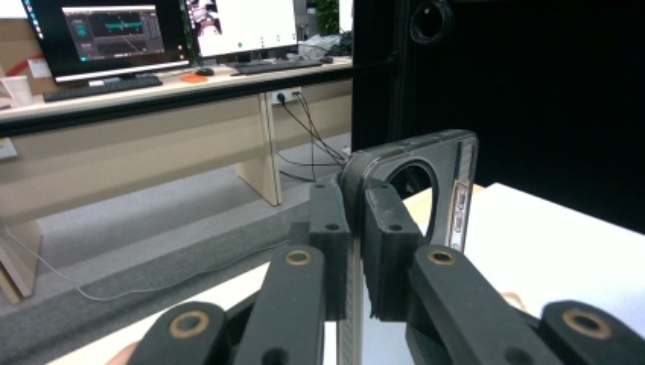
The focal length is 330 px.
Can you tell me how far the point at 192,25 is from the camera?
1.653 m

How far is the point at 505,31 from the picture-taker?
1.095 m

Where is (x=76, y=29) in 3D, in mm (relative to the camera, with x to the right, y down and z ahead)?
(-1078, -673, 1437)

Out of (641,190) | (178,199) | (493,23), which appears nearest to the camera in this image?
(641,190)

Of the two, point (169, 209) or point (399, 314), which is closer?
point (399, 314)

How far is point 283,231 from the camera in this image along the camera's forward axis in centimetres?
174.1

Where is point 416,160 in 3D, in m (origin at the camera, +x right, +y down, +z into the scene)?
(0.034, -0.008, 0.120)

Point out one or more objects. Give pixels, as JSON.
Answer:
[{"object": "dark case", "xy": [425, 183]}]

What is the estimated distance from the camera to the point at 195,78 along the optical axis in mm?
1528

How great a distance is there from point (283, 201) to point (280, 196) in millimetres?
51

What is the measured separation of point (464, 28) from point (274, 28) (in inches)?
42.47

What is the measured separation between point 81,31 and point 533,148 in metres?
1.904

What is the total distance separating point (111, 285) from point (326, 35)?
67.99 inches

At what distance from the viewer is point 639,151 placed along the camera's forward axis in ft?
2.998

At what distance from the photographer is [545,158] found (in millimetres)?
1118

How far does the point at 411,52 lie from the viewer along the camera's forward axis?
1.367m

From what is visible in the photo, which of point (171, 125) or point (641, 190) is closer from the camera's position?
point (641, 190)

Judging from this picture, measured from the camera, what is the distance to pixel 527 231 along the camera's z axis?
536 mm
